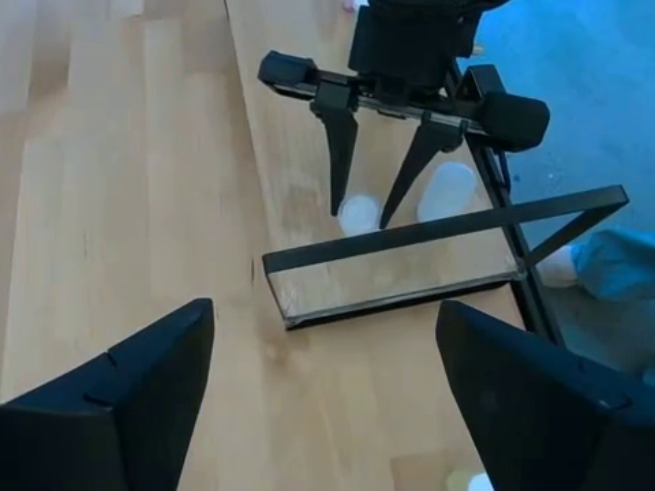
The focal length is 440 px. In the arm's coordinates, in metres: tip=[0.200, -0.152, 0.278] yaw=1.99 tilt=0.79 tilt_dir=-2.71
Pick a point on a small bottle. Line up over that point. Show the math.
Small bottle: pixel (449, 191)
Going straight down, the gripper lands at: (303, 419)
Offset right in the image ~ 0.108 m
Offset up in the image ~ 0.150 m
Image right, in the arm's axes = (cos(yaw), sin(yaw)) = (cos(1.99), sin(1.99)) = (-0.407, 0.913)
Image up, in the arm's axes = (-sin(yaw), cos(yaw)) = (-0.913, -0.407)
Move = offset right * image right + offset up * image up = 0.108 * (-0.407, 0.913) + 0.150 * (-0.913, -0.407) = (-0.181, 0.038) m
Target = tip + move = (0.200, -0.152) + (-0.181, 0.038) = (0.019, -0.114) m
Distance to move = sqrt((-0.181)**2 + 0.038**2) = 0.185 m
Already lined up (within 0.02 m)? 0.185 >= 0.02, so no
